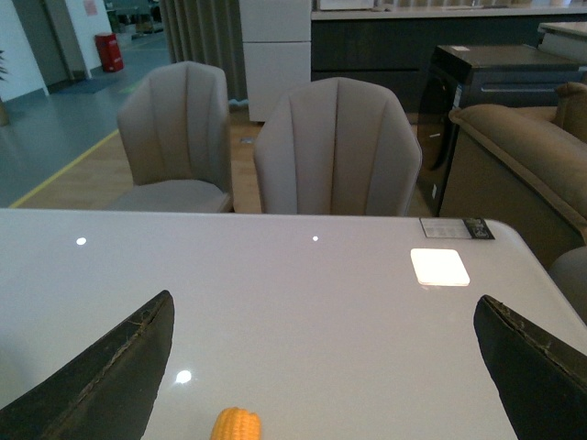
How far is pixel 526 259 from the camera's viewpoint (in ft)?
2.240

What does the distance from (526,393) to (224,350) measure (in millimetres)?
477

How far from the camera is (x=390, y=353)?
506mm

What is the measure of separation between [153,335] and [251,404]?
400 mm

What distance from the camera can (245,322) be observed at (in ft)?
1.829

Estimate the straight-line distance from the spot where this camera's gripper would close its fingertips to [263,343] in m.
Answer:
0.450

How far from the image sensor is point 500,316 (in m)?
0.089

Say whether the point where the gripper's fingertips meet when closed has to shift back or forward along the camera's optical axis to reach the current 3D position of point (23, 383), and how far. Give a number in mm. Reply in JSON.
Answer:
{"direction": "forward", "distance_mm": 364}

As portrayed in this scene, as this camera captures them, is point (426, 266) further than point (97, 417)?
Yes

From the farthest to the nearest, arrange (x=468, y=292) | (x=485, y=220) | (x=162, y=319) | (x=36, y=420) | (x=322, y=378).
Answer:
(x=485, y=220)
(x=468, y=292)
(x=322, y=378)
(x=162, y=319)
(x=36, y=420)

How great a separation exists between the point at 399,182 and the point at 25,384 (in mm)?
830

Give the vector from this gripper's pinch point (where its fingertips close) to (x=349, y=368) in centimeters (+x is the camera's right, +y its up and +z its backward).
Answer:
(6.7, -17.0, -38.4)

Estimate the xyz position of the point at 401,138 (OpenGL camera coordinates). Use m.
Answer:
(0.274, 0.218, -0.928)

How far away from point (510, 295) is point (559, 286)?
0.098 metres

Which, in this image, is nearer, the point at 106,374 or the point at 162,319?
the point at 106,374

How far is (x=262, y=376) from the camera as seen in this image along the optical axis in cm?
47.3

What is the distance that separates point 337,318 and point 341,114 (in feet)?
2.069

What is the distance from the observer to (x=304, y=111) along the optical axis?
3.284 feet

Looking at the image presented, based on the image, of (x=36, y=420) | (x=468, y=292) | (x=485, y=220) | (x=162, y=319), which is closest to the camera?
(x=36, y=420)

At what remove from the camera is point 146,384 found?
3.30 inches

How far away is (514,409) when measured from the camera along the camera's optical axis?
8.3cm

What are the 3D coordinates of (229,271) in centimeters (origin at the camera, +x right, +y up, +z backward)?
(-11.6, -8.6, -66.4)

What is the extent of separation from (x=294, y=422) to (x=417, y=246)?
0.434m

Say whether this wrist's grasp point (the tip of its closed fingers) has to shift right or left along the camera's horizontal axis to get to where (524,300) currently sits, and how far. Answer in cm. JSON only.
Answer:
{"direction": "right", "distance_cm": 36.9}

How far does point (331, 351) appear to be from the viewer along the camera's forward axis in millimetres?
510

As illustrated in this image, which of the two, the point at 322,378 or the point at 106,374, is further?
the point at 322,378

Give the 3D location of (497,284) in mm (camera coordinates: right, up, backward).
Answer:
(351, -104, -625)
